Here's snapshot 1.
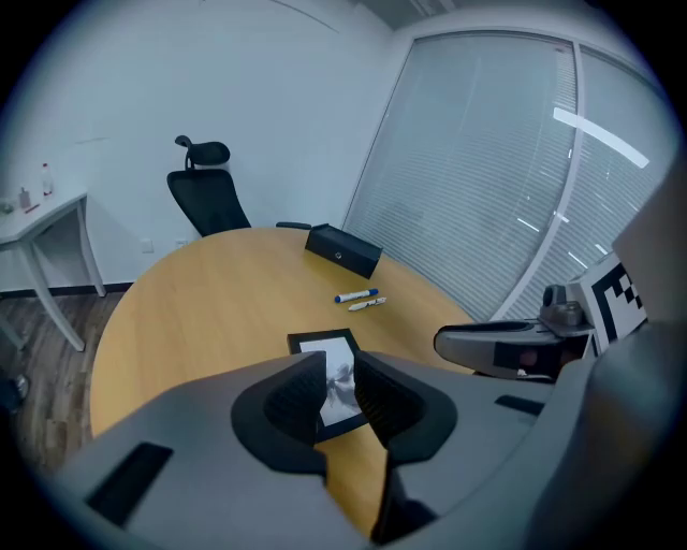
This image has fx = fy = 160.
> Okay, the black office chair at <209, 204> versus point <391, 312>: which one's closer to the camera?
point <391, 312>
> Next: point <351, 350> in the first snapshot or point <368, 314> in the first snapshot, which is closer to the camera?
point <351, 350> in the first snapshot
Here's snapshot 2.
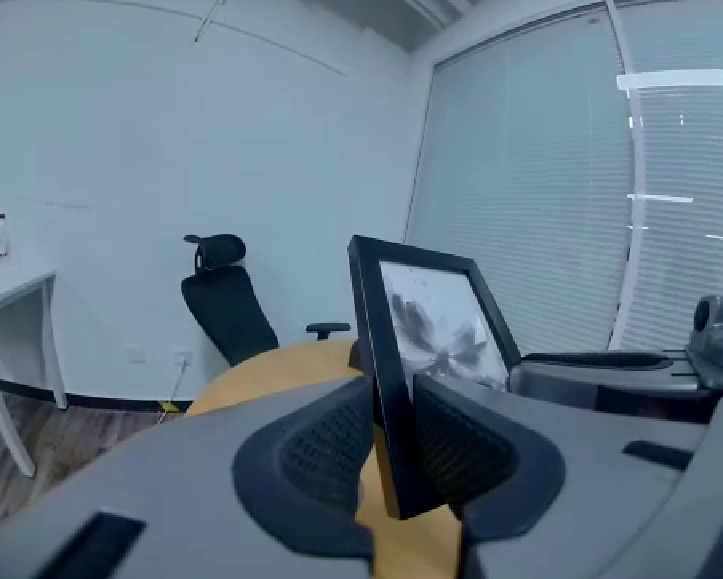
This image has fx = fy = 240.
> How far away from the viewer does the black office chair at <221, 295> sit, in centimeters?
approximately 113.6 cm
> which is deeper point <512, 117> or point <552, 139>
point <512, 117>
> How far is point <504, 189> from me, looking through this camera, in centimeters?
approximately 97.2 cm
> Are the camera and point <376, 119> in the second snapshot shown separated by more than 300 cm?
no
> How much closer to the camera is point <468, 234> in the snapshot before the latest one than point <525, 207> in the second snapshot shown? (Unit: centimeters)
20.1 cm
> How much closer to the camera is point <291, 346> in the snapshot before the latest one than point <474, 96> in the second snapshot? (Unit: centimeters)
84.2 cm
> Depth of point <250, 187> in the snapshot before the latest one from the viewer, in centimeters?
approximately 100.1 cm
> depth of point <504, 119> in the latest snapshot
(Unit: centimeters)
approximately 93.2 cm
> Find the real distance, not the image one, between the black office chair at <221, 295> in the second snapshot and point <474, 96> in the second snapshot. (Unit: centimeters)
approximately 178.8 cm
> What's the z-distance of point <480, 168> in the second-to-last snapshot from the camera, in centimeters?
approximately 58.8 cm
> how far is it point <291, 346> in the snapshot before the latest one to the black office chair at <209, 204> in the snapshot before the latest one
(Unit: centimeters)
approximately 94.3 cm
